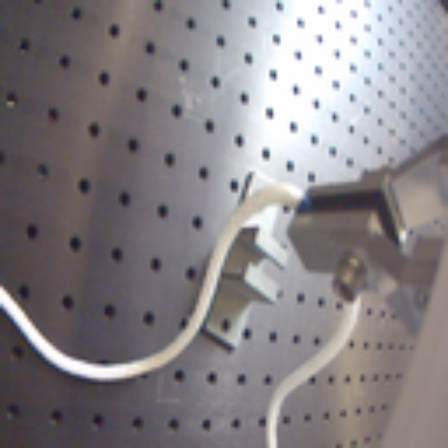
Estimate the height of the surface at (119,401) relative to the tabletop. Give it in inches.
Measured up from the tabletop, the surface at (119,401) is at 0.0 inches.
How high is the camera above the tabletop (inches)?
The camera is 7.9 inches above the tabletop.
